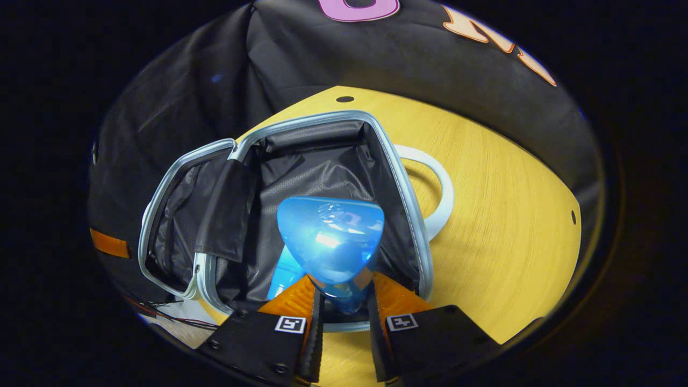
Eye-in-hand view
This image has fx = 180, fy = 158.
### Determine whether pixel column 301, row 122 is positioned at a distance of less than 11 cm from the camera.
no

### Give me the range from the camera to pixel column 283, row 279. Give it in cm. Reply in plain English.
Around 15.1 cm.

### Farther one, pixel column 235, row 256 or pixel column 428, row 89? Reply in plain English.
Pixel column 428, row 89 is further away.

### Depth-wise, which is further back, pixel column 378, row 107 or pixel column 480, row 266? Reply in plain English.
My answer is pixel column 378, row 107.

